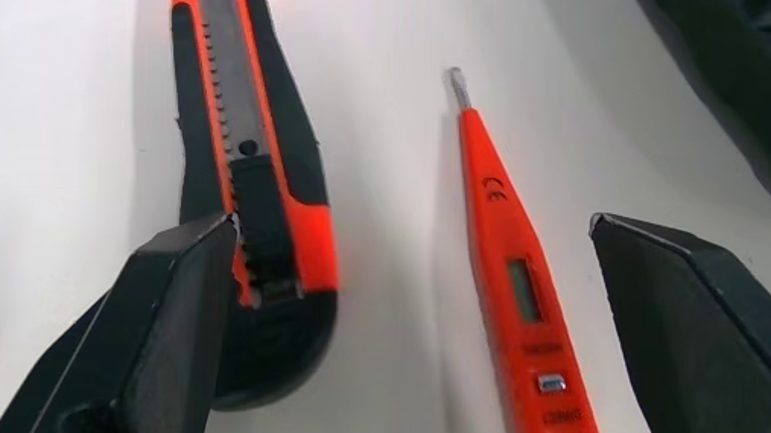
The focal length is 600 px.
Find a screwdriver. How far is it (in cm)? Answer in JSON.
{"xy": [552, 426], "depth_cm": 13.0}
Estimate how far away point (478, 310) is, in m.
0.150
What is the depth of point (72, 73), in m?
0.174
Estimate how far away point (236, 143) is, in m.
0.157
